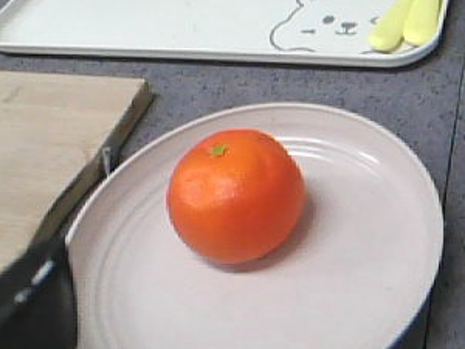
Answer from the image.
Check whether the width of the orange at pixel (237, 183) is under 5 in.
Yes.
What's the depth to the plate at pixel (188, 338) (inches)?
14.5 in.
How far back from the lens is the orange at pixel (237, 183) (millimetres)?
373 mm.
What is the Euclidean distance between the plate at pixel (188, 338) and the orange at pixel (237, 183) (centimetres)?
7.8 cm.
